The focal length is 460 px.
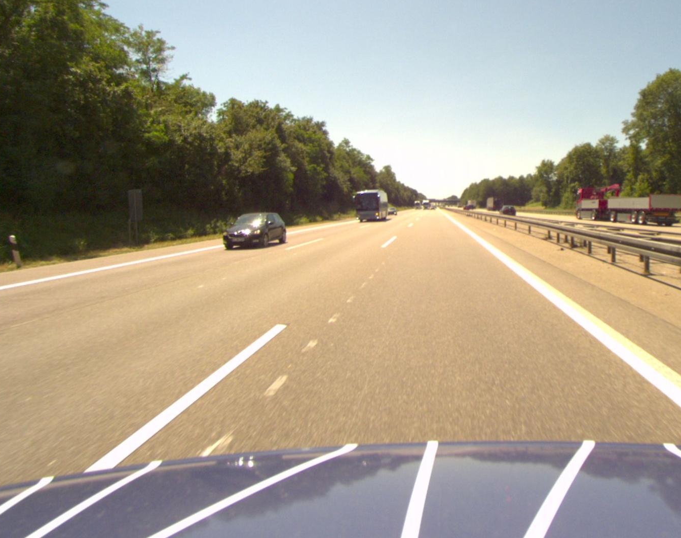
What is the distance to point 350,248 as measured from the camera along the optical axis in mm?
18687

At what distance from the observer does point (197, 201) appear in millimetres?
36505

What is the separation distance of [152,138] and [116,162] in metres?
2.30

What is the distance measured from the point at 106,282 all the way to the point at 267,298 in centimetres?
561

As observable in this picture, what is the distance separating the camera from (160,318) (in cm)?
827

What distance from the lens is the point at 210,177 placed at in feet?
121

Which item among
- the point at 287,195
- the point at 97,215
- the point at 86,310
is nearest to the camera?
the point at 86,310

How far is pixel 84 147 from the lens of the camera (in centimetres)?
2567

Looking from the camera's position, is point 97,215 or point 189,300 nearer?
point 189,300

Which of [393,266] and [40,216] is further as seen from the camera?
[40,216]

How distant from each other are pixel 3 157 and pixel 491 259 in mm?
20949

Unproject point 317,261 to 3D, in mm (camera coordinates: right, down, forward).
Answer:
(-557, -292, 15055)

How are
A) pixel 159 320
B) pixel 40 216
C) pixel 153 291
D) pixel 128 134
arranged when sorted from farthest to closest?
pixel 128 134, pixel 40 216, pixel 153 291, pixel 159 320

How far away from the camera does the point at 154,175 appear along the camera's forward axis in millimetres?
32021

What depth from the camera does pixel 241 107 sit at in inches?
1892

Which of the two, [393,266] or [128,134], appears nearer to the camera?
[393,266]

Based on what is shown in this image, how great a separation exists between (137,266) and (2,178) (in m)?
9.82

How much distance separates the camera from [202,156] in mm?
36759

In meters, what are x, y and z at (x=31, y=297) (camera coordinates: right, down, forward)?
(-6.23, 0.48, 11.34)

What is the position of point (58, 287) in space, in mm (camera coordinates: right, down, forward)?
(-6427, 317, 12688)

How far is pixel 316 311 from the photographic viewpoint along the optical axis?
7.83m

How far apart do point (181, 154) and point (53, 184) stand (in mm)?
11091

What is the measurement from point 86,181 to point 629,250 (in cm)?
2573
